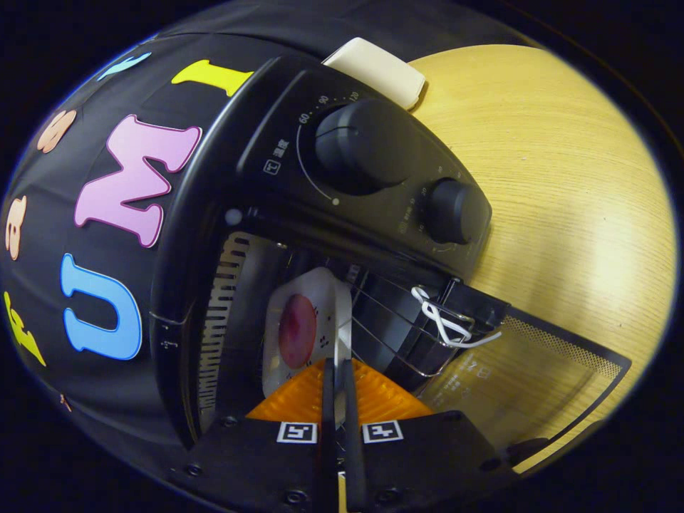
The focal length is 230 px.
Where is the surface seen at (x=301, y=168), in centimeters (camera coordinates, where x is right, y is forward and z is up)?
(-1.2, 6.5, 3.1)

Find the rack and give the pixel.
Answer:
[392,328]

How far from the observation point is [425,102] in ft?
0.891

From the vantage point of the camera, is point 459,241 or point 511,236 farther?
point 511,236

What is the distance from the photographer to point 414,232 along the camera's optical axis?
0.102 metres

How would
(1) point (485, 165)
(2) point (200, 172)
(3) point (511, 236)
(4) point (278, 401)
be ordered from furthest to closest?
(1) point (485, 165) → (3) point (511, 236) → (4) point (278, 401) → (2) point (200, 172)

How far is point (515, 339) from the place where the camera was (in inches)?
4.69

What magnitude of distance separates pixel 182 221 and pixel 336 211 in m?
0.049

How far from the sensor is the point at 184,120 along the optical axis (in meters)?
0.419

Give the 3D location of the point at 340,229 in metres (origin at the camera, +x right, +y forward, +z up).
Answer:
(0.000, 0.083, 0.011)

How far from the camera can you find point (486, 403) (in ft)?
0.365

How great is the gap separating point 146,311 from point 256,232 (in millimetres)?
639

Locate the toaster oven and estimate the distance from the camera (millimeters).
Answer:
(214, 235), 62 millimeters

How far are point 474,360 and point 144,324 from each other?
2.321 ft

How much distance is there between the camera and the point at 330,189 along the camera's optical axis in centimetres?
7.3

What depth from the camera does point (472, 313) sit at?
127 mm

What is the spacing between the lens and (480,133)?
0.189 m

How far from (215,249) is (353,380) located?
3.82 inches

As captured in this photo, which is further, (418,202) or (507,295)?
(507,295)

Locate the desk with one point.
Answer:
(556,178)
